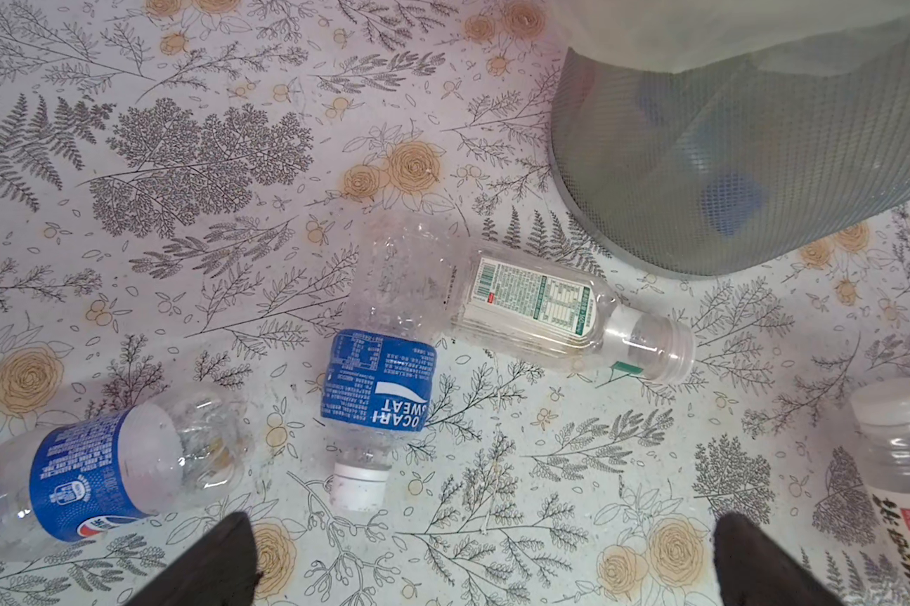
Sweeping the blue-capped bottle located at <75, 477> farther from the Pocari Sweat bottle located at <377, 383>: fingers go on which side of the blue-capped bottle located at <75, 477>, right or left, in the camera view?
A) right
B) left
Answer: A
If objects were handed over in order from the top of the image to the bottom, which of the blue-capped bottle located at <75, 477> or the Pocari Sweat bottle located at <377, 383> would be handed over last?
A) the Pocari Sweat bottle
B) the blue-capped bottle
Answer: B
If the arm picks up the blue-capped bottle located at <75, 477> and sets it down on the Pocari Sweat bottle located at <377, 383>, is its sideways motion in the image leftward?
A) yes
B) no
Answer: B
